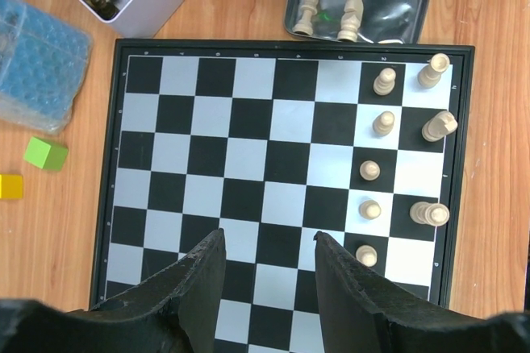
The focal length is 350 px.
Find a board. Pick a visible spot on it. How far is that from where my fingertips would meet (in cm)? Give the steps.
Where the fingertips would meet: at (270, 237), depth ≈ 14.9 cm
Board: at (242, 139), depth ≈ 30.5 cm
Ahead = object depth - fingertip depth = 30.5 - 14.9 = 15.6 cm
Right of the fingertips ≈ -2.6 cm
Down from the fingertips ≈ -6.8 cm
Distance = sqrt(ahead^2 + right^2 + down^2) = sqrt(15.6^2 + (-2.6)^2 + (-6.8)^2) = 17.2 cm
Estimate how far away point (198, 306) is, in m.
0.09
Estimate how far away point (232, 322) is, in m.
0.30
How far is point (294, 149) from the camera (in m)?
0.30
